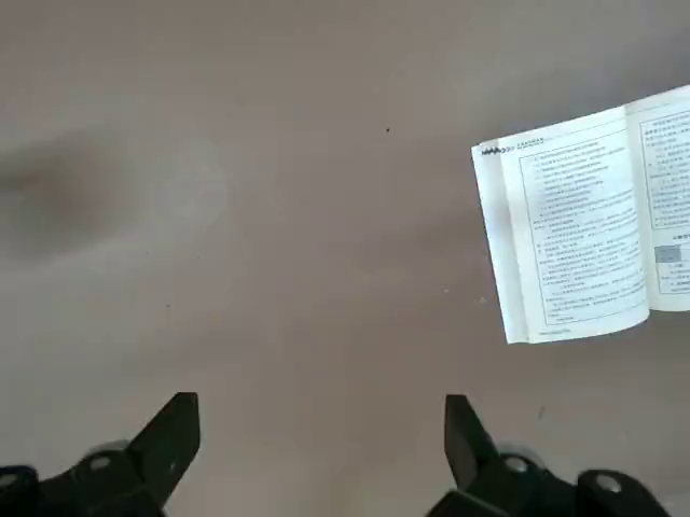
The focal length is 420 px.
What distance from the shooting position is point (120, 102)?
437mm

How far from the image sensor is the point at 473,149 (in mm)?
455

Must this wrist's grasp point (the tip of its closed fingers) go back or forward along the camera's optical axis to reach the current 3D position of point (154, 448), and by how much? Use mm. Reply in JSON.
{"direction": "back", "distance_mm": 48}

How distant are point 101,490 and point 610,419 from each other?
612 millimetres

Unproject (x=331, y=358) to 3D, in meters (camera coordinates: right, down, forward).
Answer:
(-0.018, 0.114, 0.506)

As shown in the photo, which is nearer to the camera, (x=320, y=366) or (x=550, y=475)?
(x=550, y=475)

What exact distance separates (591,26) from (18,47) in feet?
1.927

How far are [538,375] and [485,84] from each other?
35.0 cm

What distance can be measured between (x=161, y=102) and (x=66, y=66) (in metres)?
0.101

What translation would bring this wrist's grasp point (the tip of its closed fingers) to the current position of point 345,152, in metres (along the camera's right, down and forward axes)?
(0.007, -0.172, 0.297)

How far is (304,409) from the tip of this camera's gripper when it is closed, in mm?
390

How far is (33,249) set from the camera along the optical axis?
1.537 feet

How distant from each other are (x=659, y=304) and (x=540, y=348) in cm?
14.3

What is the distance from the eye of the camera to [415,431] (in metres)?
0.531

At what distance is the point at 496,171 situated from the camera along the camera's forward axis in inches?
17.58

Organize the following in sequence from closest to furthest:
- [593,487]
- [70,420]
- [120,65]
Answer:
[593,487]
[120,65]
[70,420]

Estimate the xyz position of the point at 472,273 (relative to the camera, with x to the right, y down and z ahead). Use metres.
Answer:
(0.146, 0.010, 0.486)

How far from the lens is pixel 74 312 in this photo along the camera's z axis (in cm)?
48.6

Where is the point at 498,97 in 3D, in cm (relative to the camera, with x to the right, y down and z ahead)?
(16.2, -17.8, 44.4)

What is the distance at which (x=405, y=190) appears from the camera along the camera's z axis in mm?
463

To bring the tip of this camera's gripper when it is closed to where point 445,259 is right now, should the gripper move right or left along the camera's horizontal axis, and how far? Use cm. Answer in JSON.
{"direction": "right", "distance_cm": 12.2}

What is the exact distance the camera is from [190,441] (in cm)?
13.4

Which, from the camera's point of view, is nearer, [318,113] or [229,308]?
[318,113]

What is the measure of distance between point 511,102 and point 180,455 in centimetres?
45.5

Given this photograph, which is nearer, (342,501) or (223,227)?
(223,227)

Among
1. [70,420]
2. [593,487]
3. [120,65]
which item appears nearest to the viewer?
[593,487]

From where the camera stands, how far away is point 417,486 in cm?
55.0
